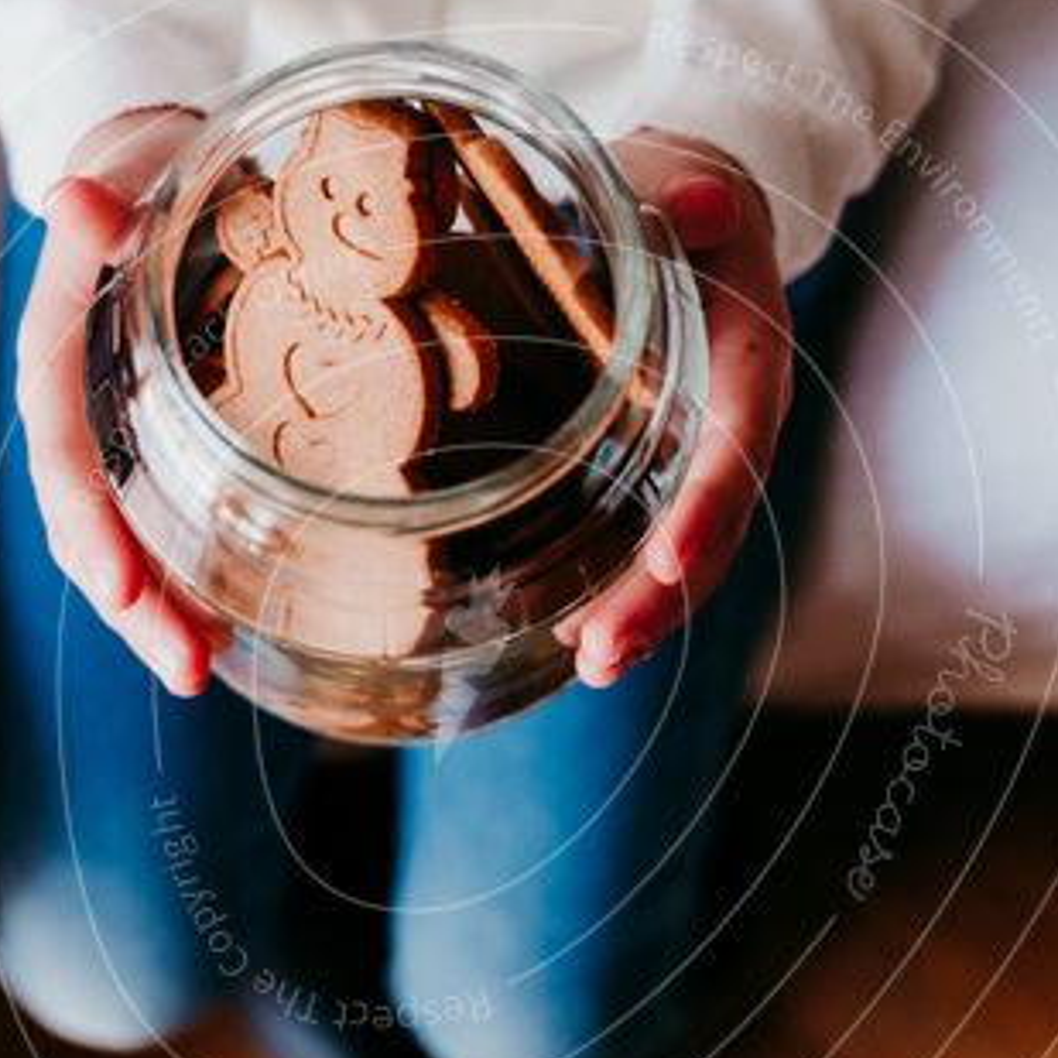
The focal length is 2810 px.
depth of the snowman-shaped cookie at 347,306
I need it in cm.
64.0 centimetres

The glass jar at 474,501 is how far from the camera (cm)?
65.3 centimetres

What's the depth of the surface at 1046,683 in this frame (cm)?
75.9 centimetres

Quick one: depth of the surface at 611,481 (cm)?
67.2 centimetres

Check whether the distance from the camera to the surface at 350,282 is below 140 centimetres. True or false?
true

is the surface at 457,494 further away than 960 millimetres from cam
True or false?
false

